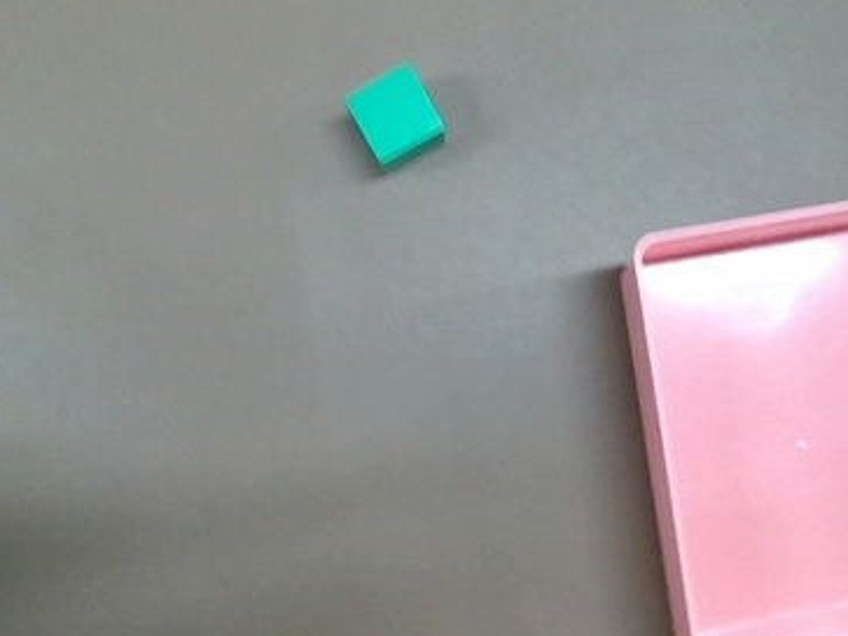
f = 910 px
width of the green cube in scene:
4.9 cm.
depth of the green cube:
59.6 cm.
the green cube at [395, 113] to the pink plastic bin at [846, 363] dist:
36.3 cm.
